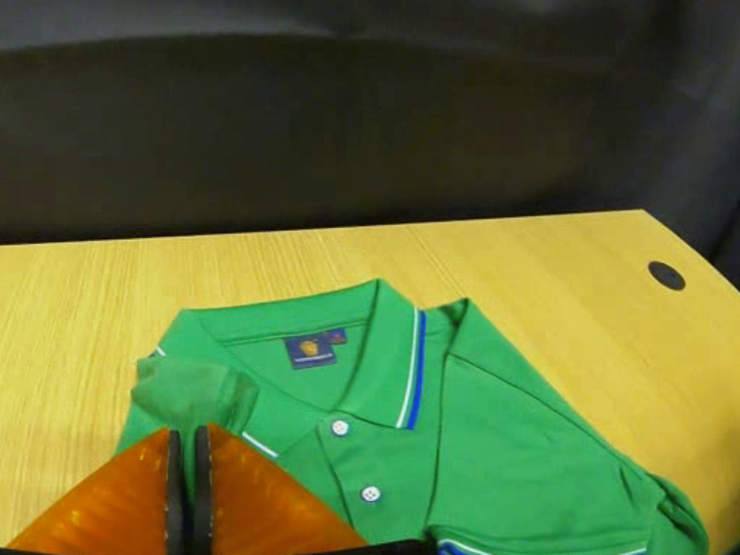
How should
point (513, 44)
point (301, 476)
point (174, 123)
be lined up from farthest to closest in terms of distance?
point (513, 44) > point (174, 123) > point (301, 476)

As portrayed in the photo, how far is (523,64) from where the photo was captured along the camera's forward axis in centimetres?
36.1

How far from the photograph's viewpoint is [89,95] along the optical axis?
24.5 cm

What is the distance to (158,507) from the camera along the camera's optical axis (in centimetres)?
9.1

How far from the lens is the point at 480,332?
11.34 inches

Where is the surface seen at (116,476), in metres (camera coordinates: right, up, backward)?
(-0.061, -0.062, -0.099)

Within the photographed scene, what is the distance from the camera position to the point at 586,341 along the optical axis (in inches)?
12.65

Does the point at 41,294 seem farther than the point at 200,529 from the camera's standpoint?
Yes

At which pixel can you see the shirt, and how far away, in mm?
(488,472), 209 mm

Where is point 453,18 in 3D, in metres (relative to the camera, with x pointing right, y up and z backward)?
(0.084, 0.216, -0.307)

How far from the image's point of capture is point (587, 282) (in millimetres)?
390

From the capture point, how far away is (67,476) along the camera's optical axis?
0.515 feet

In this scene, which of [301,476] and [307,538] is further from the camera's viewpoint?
[301,476]

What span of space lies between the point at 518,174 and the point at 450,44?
173 millimetres

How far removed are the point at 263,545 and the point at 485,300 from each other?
28.0cm

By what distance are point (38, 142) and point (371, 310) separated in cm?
26.4

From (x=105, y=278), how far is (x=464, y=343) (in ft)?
0.783

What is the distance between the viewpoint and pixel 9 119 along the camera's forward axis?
0.753 ft
